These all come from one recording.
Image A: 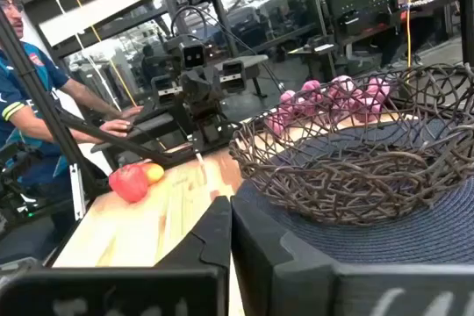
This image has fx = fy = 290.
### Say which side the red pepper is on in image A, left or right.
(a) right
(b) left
b

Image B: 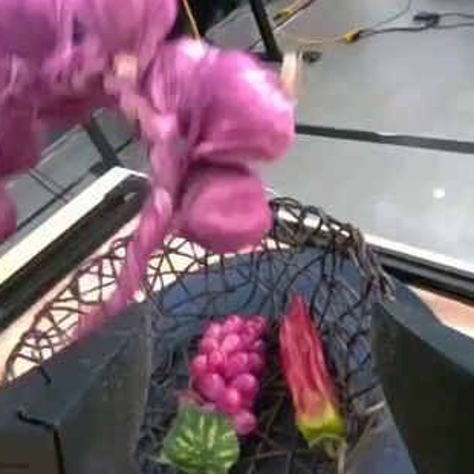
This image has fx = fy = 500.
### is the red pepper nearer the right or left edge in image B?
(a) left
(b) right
b

